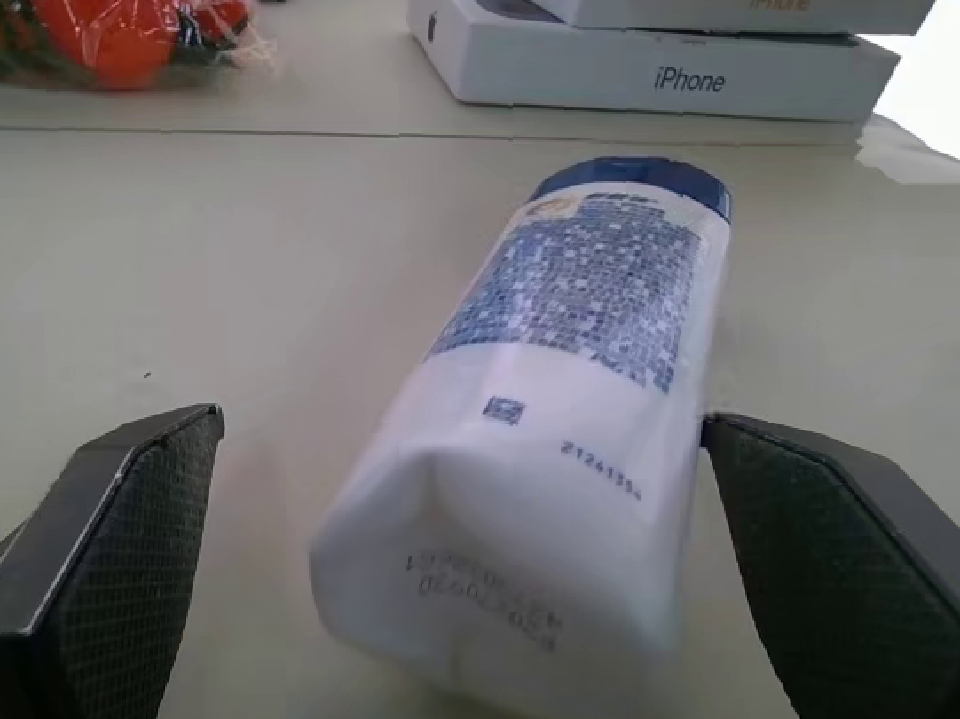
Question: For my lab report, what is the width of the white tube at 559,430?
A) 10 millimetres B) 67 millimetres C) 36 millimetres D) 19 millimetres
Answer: C

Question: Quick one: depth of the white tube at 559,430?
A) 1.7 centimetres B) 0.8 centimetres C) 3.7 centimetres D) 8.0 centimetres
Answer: D

